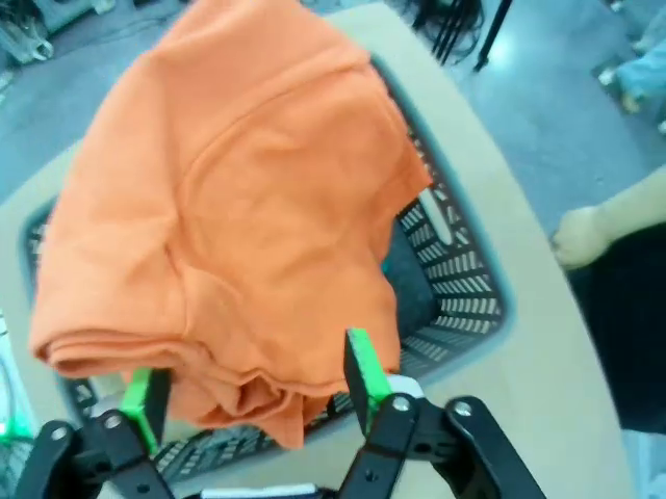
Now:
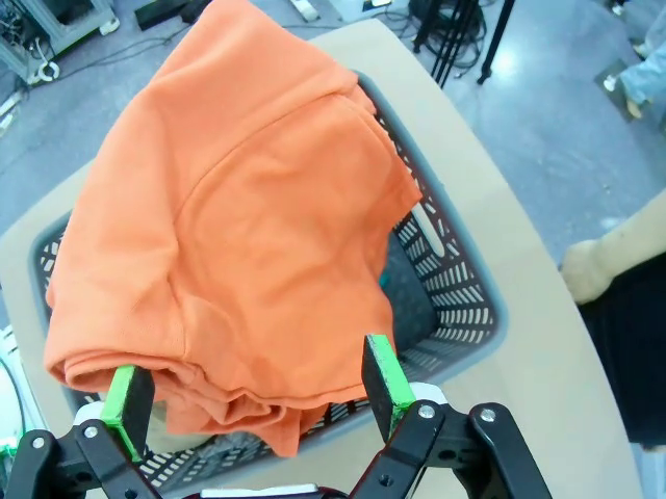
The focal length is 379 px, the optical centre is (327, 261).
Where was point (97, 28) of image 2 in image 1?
[92, 7]
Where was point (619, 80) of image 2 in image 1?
[615, 74]
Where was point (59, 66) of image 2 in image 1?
[54, 45]
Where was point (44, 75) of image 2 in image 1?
[38, 54]
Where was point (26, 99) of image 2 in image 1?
[19, 78]
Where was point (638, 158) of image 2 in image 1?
[632, 152]
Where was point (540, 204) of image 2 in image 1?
[533, 192]
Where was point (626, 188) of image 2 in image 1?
[620, 181]
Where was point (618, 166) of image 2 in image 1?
[612, 159]
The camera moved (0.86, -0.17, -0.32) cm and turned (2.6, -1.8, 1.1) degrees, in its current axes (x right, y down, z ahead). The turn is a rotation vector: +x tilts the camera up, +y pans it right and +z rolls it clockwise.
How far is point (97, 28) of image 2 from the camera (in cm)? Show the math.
Same point in image 1: (92, 7)
Lens distortion: too large to triangulate
Depth: about 120.4 cm
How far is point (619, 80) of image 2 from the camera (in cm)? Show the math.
Same point in image 1: (615, 74)
Lens distortion: too large to triangulate
Depth: about 104.0 cm
